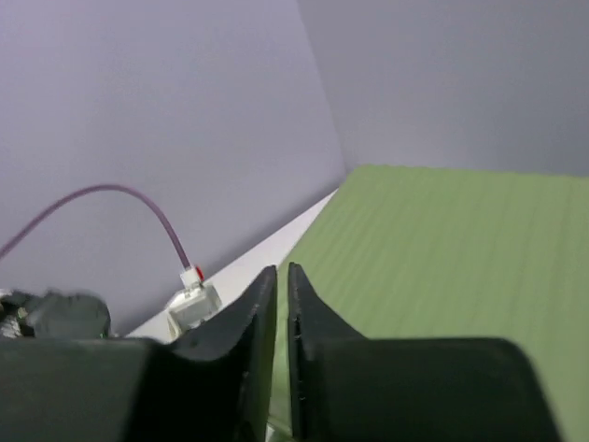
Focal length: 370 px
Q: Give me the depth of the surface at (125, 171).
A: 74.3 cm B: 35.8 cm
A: A
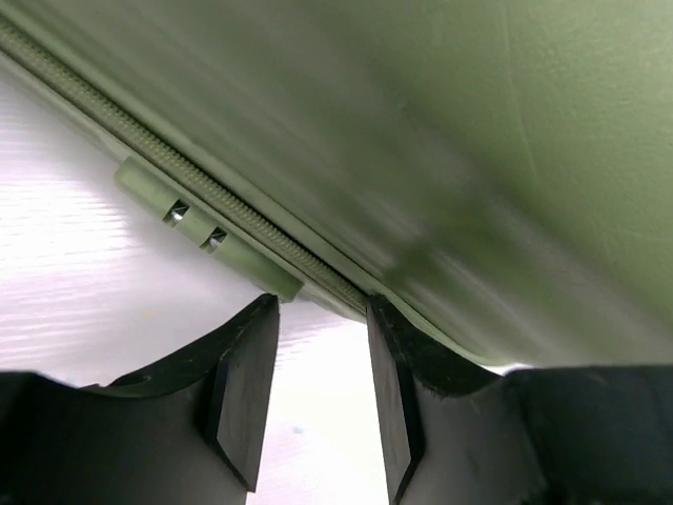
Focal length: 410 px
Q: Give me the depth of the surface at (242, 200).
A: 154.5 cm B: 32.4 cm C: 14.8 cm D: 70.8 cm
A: C
